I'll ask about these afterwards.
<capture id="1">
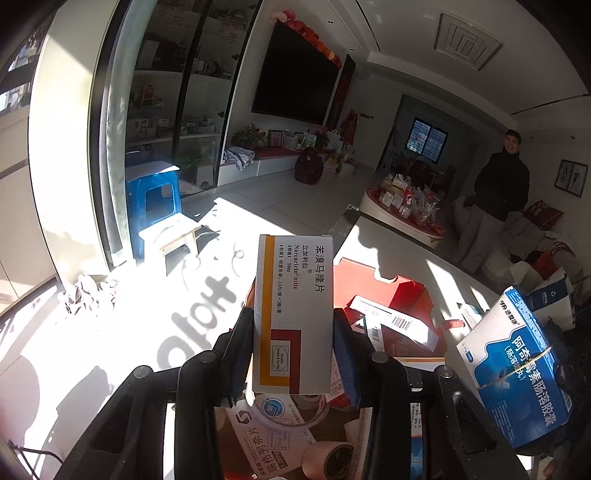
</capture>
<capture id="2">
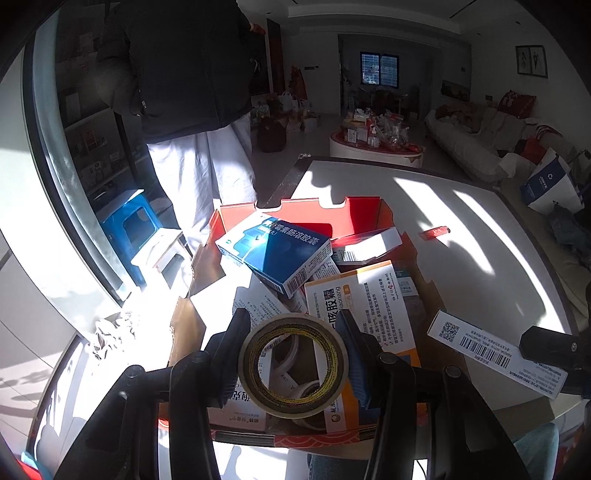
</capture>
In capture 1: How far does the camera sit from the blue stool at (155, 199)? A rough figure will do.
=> about 1.16 meters
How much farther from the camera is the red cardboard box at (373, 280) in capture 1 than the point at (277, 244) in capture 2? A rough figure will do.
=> 0.06 meters
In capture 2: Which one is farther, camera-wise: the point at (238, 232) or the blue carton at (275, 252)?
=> the point at (238, 232)
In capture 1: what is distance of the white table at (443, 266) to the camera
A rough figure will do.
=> about 0.59 meters
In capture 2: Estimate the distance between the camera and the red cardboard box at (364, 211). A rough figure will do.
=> about 0.30 meters
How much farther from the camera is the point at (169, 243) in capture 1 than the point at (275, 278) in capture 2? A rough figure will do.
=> 0.70 meters
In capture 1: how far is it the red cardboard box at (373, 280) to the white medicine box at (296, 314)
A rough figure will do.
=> about 0.23 meters
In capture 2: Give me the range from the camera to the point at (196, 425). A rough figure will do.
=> about 0.05 meters
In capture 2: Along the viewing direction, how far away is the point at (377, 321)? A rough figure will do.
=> about 0.16 meters
